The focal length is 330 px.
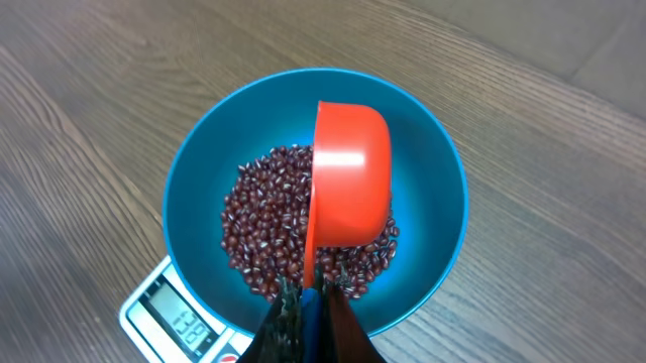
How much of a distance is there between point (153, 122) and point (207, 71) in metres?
0.083

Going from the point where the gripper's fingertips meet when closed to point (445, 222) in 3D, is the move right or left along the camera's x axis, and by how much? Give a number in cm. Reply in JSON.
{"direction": "right", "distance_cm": 7.1}

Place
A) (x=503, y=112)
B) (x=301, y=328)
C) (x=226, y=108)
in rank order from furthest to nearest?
(x=503, y=112)
(x=226, y=108)
(x=301, y=328)

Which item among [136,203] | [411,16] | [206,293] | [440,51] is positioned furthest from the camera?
[411,16]

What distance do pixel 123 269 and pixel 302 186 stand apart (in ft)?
0.560

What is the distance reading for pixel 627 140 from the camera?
0.302 metres

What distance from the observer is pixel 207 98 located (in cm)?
34.9

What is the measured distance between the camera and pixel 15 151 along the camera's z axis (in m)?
0.330

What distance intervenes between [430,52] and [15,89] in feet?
1.548

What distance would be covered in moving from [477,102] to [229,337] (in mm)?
309

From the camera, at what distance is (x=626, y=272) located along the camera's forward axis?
25.0 centimetres

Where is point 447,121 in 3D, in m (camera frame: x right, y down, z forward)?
(0.125, -0.058, 0.321)

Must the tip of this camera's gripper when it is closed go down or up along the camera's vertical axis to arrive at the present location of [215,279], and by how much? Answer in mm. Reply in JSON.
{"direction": "down", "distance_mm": 24}

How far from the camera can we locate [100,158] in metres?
0.321

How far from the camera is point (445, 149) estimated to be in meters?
0.190

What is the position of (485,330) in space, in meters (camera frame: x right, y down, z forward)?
(0.120, 0.109, 0.236)

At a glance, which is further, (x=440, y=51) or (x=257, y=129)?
(x=440, y=51)

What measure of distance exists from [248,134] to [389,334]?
0.585 feet

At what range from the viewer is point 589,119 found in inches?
12.37

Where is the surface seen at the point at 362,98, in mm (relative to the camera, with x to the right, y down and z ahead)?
(29, -56, 223)

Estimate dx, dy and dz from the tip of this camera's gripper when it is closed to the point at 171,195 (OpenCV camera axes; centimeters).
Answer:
(-8.5, -2.6, 9.2)

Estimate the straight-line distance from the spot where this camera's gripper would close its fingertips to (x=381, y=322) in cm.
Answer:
7.6

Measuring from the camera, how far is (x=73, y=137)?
334mm

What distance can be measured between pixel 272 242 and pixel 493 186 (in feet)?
0.661

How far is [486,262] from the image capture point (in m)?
0.258

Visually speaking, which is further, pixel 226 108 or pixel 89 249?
pixel 89 249

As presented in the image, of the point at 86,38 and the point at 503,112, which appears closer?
the point at 503,112
